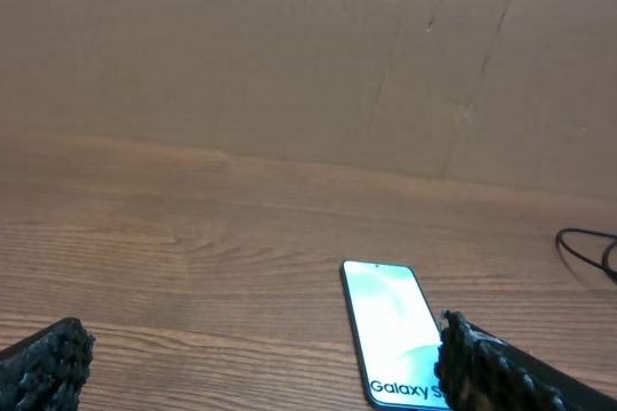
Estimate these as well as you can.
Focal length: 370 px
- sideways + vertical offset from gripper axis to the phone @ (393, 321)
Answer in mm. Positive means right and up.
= (110, -161)
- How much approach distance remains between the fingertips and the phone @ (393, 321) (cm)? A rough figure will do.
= 18
